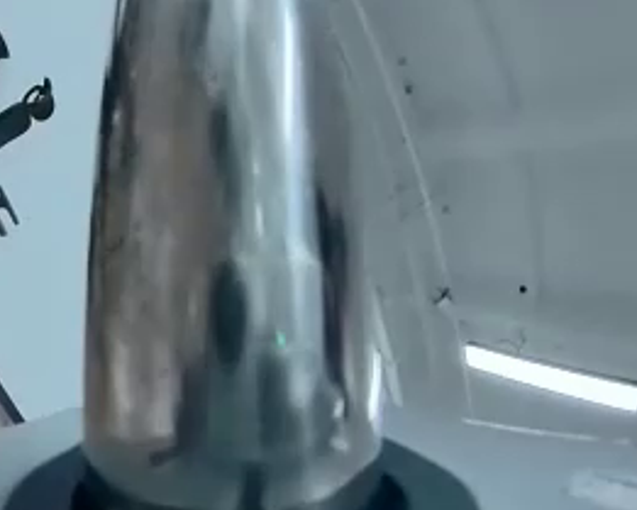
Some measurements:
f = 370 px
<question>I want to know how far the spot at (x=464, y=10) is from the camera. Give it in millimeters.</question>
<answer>About 2345mm.</answer>
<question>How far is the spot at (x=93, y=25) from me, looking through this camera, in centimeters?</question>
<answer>Approximately 194.1cm.</answer>
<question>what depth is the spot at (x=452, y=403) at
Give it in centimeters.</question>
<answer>Looks like 387.6cm.</answer>
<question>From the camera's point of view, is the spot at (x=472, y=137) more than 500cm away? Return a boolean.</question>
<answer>false</answer>
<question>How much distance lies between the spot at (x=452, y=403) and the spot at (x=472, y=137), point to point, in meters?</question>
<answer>It comes to 2.644m.</answer>
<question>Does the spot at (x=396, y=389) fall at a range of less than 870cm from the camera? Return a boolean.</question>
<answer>true</answer>
